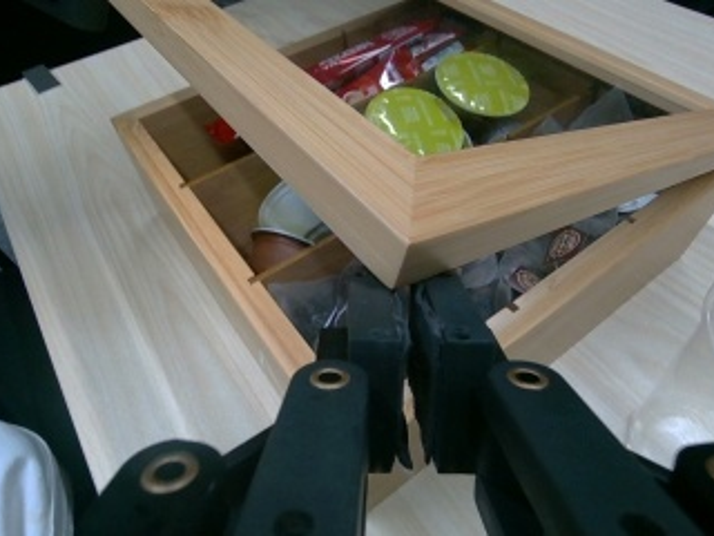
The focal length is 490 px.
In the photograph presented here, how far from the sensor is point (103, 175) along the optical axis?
0.348 meters

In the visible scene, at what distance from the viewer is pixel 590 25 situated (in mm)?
446

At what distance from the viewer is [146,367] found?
252 mm

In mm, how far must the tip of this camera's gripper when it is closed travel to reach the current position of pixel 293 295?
90

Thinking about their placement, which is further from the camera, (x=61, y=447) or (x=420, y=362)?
(x=61, y=447)

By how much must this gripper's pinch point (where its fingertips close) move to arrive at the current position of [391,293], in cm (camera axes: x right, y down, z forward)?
(-0.2, -0.2, -2.1)

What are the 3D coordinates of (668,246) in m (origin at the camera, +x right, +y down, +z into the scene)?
(0.150, -0.010, 0.233)

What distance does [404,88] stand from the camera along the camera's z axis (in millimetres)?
263

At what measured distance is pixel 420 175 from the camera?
10.7 centimetres

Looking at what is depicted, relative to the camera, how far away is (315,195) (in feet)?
0.365

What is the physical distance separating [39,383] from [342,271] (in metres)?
0.238

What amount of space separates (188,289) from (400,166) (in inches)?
8.10

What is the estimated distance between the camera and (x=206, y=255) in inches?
7.83

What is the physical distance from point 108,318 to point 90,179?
128 millimetres

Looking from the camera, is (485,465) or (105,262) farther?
(105,262)

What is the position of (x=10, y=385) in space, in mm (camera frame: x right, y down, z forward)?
(-225, 76, 311)

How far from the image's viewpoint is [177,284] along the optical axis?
0.930 feet

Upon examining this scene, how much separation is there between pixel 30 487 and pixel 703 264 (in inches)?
15.71

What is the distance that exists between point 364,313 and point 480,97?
21.1 cm

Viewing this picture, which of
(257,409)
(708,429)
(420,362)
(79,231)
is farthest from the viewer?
(79,231)

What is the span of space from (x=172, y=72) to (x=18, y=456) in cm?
32.3

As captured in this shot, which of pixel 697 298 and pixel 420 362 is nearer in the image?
pixel 420 362

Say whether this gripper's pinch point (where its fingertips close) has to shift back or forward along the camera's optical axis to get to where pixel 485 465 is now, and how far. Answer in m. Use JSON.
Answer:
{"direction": "back", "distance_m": 0.038}

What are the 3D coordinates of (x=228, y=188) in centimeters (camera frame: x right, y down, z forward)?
(-6.3, -3.9, 23.9)

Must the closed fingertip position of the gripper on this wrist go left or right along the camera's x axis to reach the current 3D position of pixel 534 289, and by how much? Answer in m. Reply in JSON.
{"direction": "right", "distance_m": 0.057}

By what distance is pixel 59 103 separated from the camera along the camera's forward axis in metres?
0.410

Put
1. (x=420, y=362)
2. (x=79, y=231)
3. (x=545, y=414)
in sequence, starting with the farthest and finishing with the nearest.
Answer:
(x=79, y=231) → (x=420, y=362) → (x=545, y=414)
